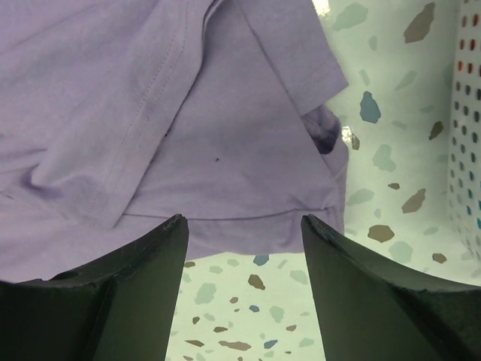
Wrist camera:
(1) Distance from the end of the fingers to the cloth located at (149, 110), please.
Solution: Approx. 97 mm.
